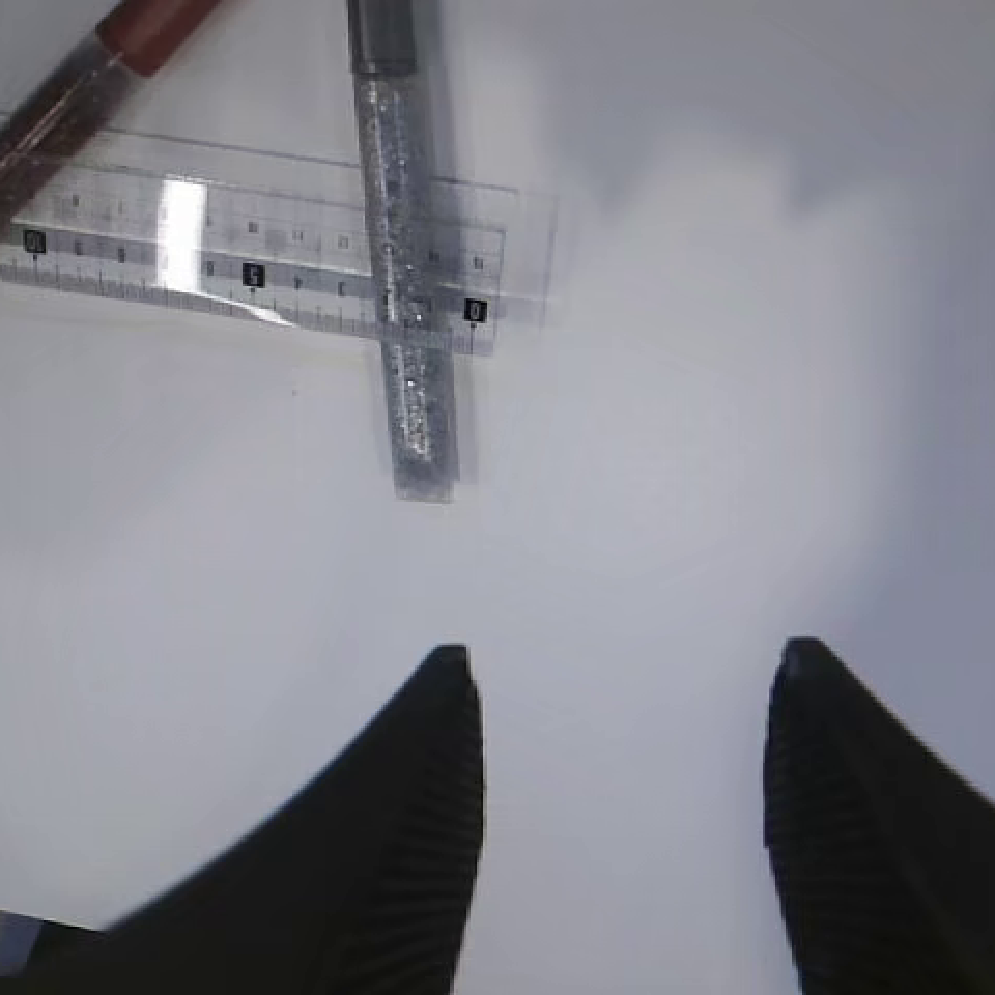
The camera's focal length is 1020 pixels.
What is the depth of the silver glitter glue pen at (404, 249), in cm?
22.9
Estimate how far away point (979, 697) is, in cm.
26.4
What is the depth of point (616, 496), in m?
0.25
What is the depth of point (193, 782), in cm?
29.7
